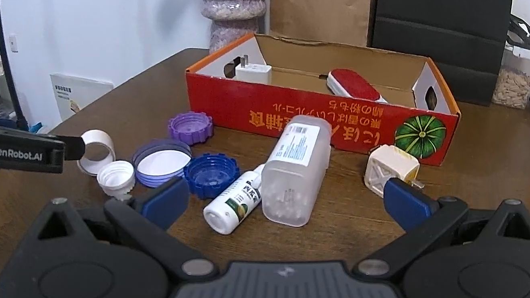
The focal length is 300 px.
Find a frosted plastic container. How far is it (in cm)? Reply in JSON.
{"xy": [294, 171], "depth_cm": 21.5}
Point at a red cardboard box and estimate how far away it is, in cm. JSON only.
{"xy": [410, 82], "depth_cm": 50.3}
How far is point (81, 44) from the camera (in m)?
0.840
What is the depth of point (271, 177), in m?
0.223
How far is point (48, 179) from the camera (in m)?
0.254
